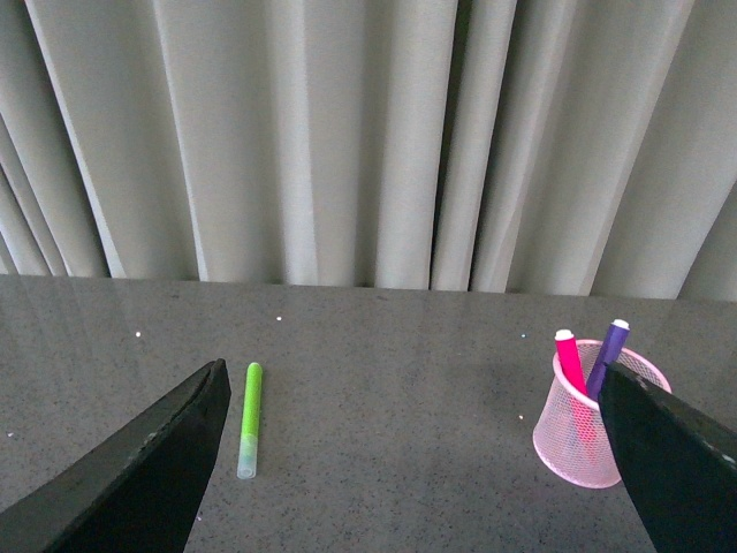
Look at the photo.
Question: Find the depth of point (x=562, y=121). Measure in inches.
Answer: 22.9 inches.

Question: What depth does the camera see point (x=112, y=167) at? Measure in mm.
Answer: 566 millimetres.

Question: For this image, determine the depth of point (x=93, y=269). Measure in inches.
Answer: 25.7 inches.

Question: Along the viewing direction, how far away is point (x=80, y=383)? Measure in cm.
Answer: 47.8 centimetres.

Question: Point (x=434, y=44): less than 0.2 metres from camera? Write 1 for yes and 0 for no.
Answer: 0

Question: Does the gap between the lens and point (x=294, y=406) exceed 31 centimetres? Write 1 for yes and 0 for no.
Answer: 1

